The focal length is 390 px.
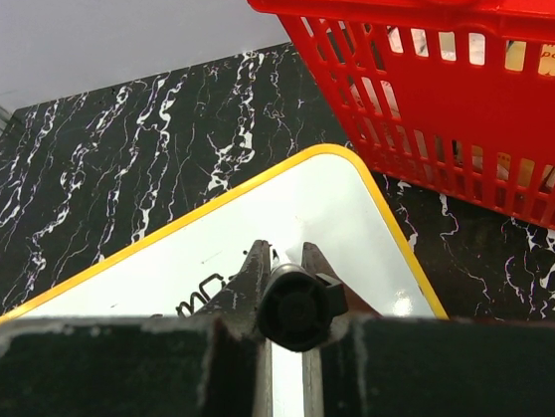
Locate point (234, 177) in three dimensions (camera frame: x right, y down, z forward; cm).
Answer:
(-5.3, -3.8, 48.1)

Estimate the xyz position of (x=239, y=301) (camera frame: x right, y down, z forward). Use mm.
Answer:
(-9, 22, 93)

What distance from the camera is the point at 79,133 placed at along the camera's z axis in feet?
2.136

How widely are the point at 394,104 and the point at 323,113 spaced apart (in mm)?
206

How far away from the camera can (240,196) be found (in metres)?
0.230

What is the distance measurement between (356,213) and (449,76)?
0.315ft

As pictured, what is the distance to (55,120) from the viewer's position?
0.700 m

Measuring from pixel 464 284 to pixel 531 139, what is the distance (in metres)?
0.145

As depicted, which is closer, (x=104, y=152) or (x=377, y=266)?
(x=377, y=266)

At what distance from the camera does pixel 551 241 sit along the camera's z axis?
0.316 metres

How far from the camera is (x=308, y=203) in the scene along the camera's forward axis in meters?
0.223

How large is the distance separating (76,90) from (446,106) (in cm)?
68.1

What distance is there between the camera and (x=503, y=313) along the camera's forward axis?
0.998 ft

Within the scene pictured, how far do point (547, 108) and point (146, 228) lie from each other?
16.99 inches

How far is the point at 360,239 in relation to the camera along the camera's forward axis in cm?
21.9

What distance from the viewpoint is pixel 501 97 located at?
211mm

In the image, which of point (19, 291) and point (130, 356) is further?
point (19, 291)

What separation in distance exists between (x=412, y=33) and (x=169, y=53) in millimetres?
498

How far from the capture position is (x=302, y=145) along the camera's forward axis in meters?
0.467

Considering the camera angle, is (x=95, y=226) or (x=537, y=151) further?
(x=95, y=226)

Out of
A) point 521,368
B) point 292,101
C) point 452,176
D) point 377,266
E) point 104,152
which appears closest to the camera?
point 521,368

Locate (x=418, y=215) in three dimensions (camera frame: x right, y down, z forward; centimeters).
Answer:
(13.6, 0.7, 37.1)

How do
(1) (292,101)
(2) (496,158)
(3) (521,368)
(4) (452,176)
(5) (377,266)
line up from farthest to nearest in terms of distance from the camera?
1. (1) (292,101)
2. (4) (452,176)
3. (2) (496,158)
4. (5) (377,266)
5. (3) (521,368)
